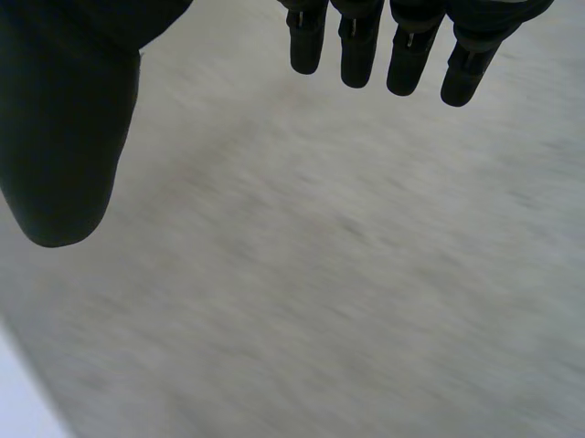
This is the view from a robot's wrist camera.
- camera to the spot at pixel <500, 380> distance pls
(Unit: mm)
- 572 mm
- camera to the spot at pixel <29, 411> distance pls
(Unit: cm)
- 52.7 cm
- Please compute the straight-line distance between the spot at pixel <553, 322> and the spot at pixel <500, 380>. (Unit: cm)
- 13.5 cm
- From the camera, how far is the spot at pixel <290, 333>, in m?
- 0.602 m
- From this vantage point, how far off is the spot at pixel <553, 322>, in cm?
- 59.5 cm
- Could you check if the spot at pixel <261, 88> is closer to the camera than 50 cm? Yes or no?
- No
